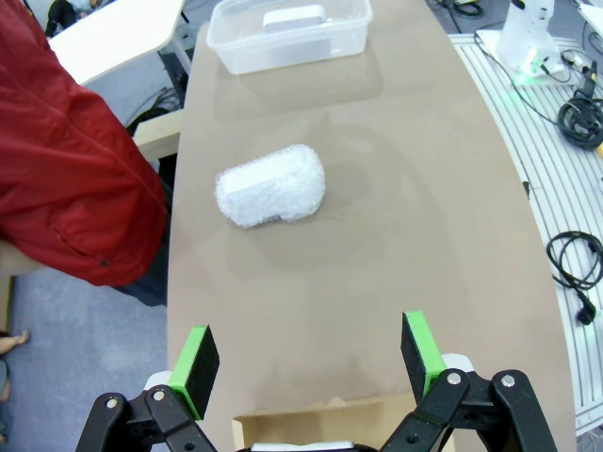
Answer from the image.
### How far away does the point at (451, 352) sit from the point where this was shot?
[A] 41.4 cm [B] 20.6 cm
[A]

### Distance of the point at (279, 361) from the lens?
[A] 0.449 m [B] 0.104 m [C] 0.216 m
[A]

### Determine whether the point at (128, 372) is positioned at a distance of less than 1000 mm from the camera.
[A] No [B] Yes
[A]

